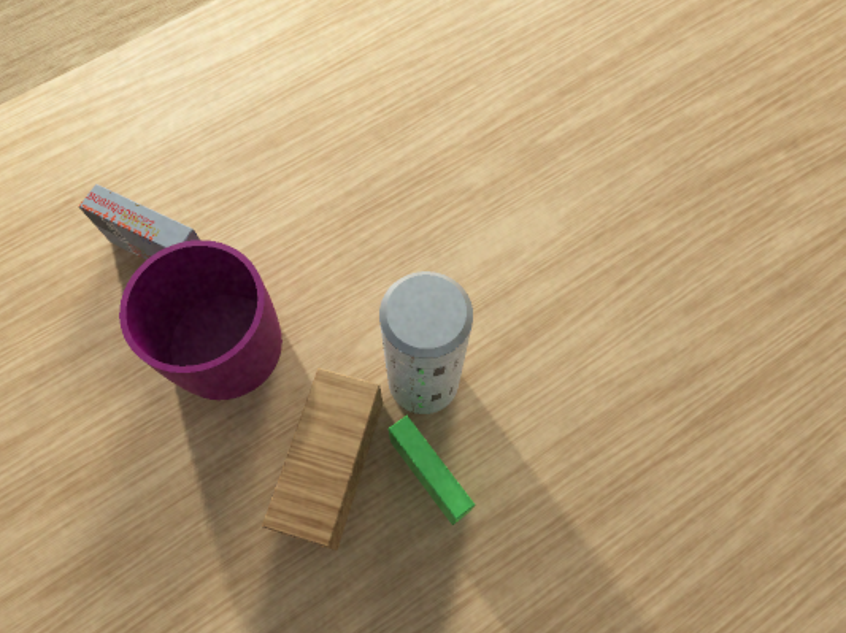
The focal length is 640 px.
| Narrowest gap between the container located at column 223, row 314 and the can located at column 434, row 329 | 8 centimetres |
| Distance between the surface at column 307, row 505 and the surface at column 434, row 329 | 14 centimetres |
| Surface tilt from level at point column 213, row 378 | 89° |
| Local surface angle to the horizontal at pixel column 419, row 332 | 0° |
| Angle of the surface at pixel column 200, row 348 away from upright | 90° |
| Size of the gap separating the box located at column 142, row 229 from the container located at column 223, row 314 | 1 centimetre |
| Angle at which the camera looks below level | 67° |
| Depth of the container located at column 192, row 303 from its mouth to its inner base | 7 centimetres |
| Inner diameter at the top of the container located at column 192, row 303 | 9 centimetres |
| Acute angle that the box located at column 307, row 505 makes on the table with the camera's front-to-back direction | 14° |
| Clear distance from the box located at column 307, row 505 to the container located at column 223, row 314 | 4 centimetres |
